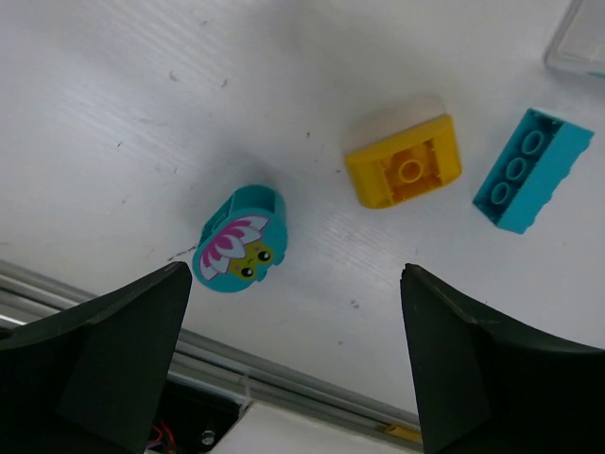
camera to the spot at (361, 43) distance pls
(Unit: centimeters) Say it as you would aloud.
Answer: Nineteen centimetres.
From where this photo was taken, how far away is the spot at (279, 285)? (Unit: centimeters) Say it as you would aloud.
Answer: Twenty-six centimetres.
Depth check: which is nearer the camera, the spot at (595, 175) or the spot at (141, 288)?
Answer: The spot at (141, 288).
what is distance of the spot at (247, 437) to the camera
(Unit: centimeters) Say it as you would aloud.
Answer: Thirty-five centimetres.
